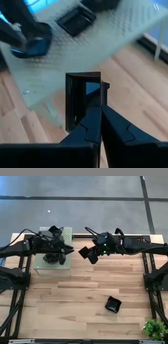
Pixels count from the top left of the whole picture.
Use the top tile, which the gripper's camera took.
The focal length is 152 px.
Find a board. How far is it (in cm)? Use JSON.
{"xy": [122, 32], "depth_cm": 28.5}
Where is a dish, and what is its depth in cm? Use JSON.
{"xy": [76, 21], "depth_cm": 30.8}
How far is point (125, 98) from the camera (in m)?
0.381
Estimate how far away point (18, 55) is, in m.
0.282
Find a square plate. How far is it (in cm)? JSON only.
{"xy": [82, 100], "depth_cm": 14.4}
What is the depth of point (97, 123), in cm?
7.4
